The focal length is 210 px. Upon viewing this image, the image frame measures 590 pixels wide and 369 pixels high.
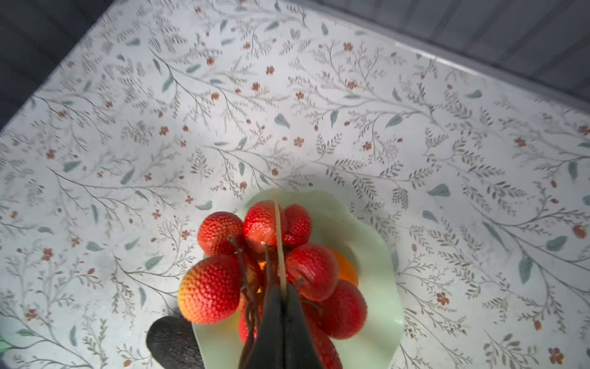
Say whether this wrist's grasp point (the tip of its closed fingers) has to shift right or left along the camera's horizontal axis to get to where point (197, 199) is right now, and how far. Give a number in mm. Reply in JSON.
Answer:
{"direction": "left", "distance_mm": 136}

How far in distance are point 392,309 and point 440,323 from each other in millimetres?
103

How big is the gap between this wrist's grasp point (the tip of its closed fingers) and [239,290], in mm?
52

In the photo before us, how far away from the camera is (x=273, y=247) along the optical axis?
0.153 m

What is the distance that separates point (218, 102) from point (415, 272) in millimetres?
390

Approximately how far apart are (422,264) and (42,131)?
665 mm

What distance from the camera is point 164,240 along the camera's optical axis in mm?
313

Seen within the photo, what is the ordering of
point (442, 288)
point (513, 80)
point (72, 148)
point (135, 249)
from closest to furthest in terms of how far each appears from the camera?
point (442, 288), point (135, 249), point (513, 80), point (72, 148)

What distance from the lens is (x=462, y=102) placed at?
33.0cm

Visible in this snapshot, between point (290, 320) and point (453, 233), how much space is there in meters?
0.314

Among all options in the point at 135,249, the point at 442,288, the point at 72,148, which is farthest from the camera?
the point at 72,148

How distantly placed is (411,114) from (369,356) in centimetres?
31.5

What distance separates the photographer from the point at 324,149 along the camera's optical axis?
0.329 metres

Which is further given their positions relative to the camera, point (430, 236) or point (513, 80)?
point (513, 80)

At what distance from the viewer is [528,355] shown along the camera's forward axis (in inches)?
9.63

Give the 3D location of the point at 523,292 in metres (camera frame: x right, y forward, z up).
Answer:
(0.301, 0.260, -0.132)

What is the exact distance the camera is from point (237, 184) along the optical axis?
32.6 centimetres

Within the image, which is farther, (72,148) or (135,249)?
(72,148)

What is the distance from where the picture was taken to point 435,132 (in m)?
0.321

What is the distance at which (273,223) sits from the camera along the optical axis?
0.504 feet

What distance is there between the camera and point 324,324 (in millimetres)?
144

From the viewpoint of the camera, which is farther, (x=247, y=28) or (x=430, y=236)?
(x=247, y=28)

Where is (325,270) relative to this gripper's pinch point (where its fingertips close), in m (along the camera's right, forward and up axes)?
(0.029, 0.047, -0.007)

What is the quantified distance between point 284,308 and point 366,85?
36.3 cm

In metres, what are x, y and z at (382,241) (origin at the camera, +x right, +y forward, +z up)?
(0.110, 0.235, -0.065)

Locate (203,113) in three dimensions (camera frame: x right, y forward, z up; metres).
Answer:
(-0.142, 0.363, 0.108)

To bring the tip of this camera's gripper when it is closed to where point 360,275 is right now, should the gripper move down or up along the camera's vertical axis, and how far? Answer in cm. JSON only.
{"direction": "down", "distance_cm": 5.6}
